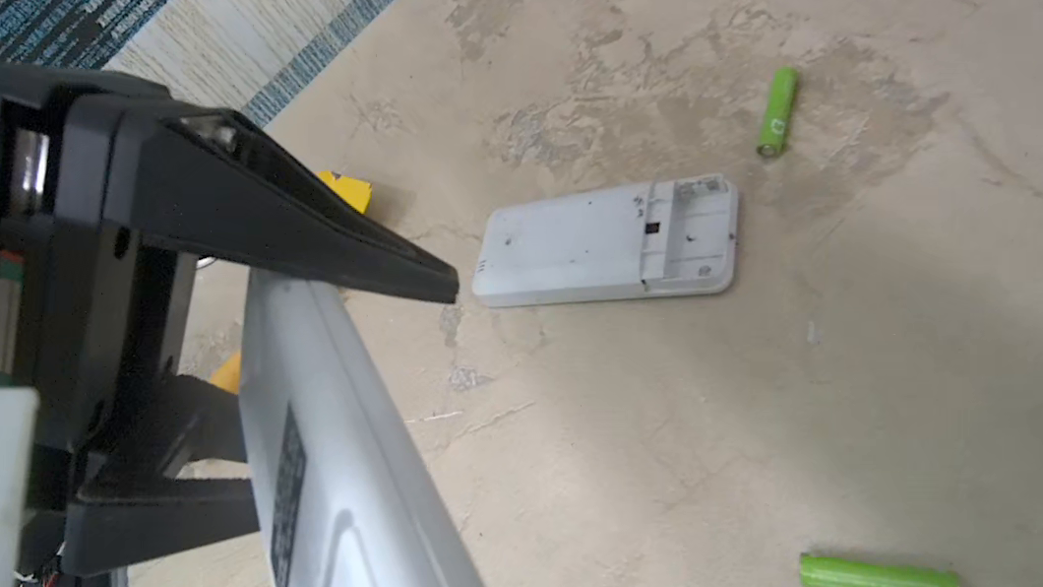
Which side edge of the image is the green battery at x=922, y=586 not nearer to than the white casing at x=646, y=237, left or right?

left

A cursor meant for the green battery at x=922, y=586 was placed on the white casing by mistake. Which direction, as seen in this photo, corrects it: right or left?

right

Cutting away the image from the top down, is the white casing gone before the green battery at x=922, y=586?

yes

Cropping away the upper part of the picture bit by bit, which of the white casing or the green battery at x=922, y=586 is the last to remain?

the green battery

Suppose you list the objects from nearest to farthest relative to the camera. Is the green battery at x=922, y=586 listed later than the white casing?

no

